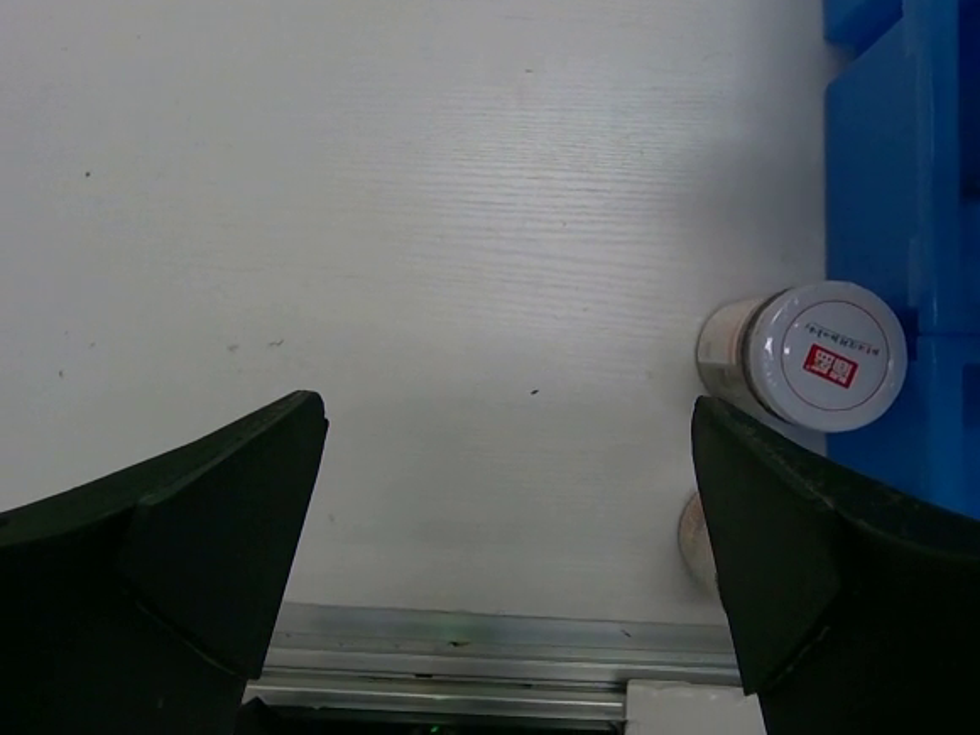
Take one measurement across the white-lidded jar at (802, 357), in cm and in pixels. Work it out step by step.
True size ≈ 5.5 cm
Opposite edges: (802, 288), (802, 424)
Size in pixels = 424 − 288 = 136 px
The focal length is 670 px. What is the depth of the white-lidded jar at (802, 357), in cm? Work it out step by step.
Distance from the camera = focal length × true size ÷ size in pixels = 670 × 5.5 ÷ 136 = 27.1 cm
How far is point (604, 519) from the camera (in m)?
0.356
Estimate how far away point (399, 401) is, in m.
0.356
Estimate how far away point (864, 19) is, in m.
0.319
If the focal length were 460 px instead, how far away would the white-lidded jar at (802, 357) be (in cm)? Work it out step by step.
Distance from the camera = focal length × true size ÷ size in pixels = 460 × 5.5 ÷ 136 = 18.6 cm
